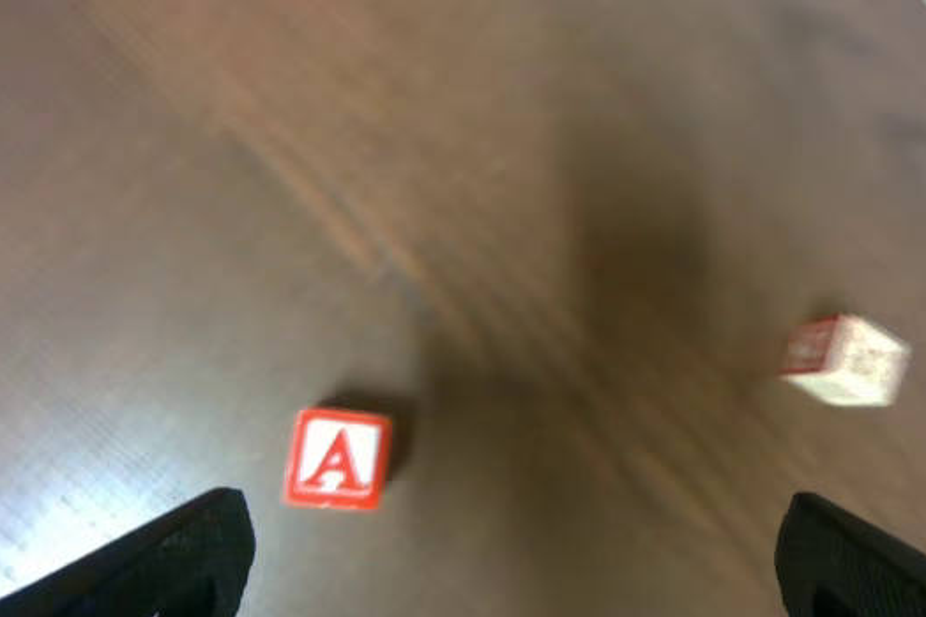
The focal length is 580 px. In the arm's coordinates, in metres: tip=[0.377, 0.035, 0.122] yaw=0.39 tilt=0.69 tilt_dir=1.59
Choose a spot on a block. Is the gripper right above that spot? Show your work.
Block: pixel (845, 361)
Spot straight below the gripper: (409, 464)
Error right in the image ≈ 0.178 m
Error up in the image ≈ 0.041 m
Image right, in the arm's axes = (cos(yaw), sin(yaw)) = (cos(0.39), sin(0.39)) = (0.925, 0.380)
Image up, in the arm's axes = (-sin(yaw), cos(yaw)) = (-0.380, 0.925)
Move = error right * image right + error up * image up = 0.178 * (0.925, 0.380) + 0.041 * (-0.380, 0.925) = (0.149, 0.106) m
New position = tip + move = (0.377, 0.035) + (0.149, 0.106) = (0.526, 0.141) m
Distance to move = sqrt(0.149^2 + 0.106^2) = 0.183 m
Lined up (within 0.02 m)? 0.183 >= 0.02, so no
